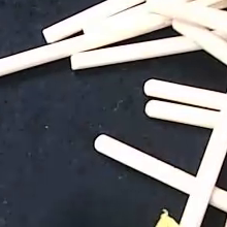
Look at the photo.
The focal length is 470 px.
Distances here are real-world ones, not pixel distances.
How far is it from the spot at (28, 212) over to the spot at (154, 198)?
approximately 4.1 centimeters
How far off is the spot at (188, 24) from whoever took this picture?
approximately 16.5 centimeters
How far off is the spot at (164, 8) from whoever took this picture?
approximately 16.5 centimeters
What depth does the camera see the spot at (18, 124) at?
approximately 16.0 centimeters
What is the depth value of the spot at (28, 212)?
approximately 15.0 centimeters
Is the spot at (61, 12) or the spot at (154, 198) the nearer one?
the spot at (154, 198)
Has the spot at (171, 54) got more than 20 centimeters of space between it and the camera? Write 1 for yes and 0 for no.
0
